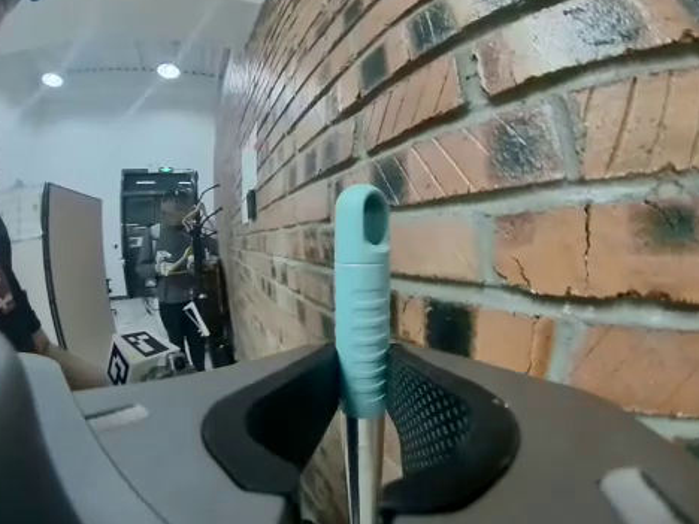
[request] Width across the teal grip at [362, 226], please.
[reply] 2.3 cm
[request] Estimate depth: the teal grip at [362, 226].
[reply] 9.5 cm
